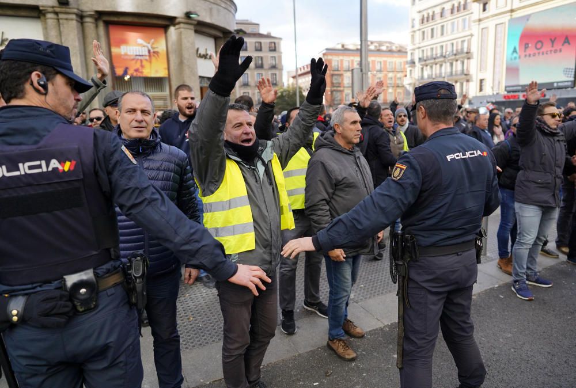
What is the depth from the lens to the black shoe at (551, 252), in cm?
542.2
